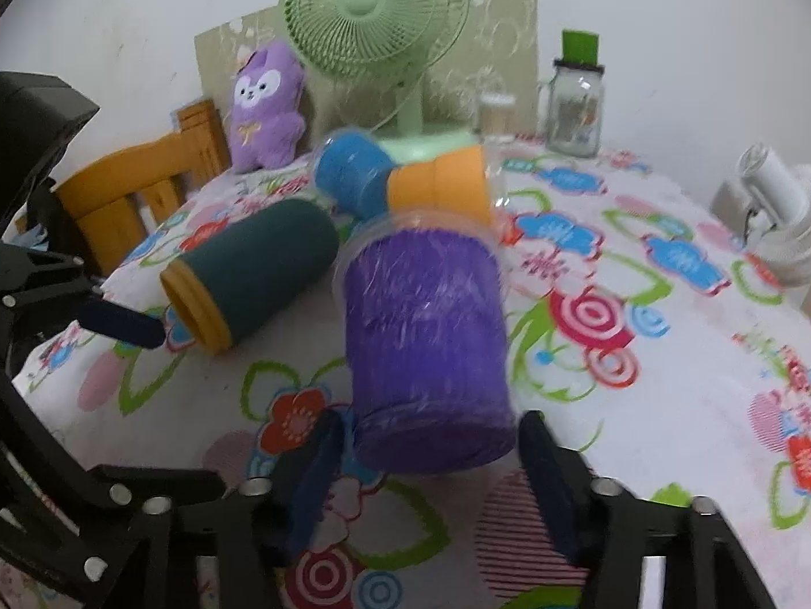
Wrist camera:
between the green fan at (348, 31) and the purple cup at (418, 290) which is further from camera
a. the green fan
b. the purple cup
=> a
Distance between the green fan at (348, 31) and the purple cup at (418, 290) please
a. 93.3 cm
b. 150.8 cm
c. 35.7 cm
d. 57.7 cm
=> c
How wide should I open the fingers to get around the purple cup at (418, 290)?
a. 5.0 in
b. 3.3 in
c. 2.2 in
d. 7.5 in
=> c
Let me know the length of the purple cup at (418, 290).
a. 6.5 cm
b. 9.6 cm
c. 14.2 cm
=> b
